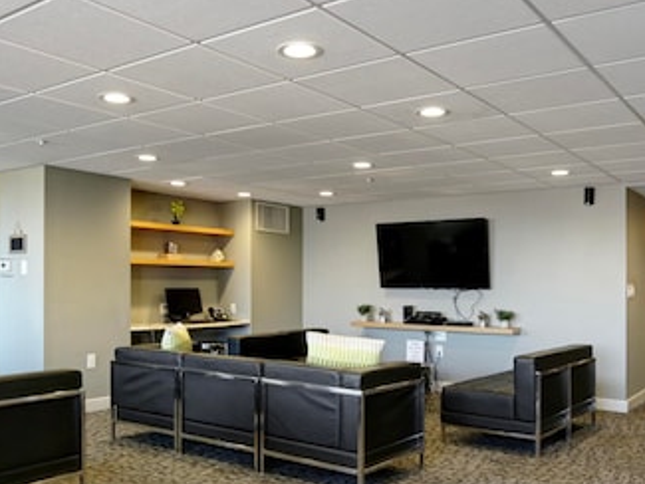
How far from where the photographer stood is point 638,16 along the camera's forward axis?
9.37ft

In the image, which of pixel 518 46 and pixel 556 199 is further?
pixel 556 199

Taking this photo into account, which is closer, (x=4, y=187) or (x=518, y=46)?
(x=518, y=46)

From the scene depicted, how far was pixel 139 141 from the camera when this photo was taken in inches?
224

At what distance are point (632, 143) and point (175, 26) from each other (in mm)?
3839

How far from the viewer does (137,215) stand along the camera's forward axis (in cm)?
880

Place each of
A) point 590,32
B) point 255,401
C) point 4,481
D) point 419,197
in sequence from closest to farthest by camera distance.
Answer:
point 590,32 < point 4,481 < point 255,401 < point 419,197

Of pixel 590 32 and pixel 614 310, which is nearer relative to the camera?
pixel 590 32

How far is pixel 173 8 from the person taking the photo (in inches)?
115

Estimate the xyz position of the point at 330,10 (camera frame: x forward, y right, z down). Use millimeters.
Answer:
(2900, 37, -967)

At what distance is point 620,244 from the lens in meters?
7.42

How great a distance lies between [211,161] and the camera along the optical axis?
655 cm

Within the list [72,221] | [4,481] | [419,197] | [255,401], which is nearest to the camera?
[4,481]

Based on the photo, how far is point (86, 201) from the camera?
7406 mm

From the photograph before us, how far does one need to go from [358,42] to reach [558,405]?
3861 mm

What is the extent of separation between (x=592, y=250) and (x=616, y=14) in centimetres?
522

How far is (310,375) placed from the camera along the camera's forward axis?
4727 millimetres

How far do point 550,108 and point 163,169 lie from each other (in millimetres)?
4100

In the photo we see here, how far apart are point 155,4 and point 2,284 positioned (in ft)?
18.0

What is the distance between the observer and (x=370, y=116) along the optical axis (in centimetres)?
467

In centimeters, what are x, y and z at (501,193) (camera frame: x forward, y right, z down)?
(833, 219, -59)

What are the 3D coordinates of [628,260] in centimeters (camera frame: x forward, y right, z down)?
(741, 337, 21)

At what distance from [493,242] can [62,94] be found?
18.3ft
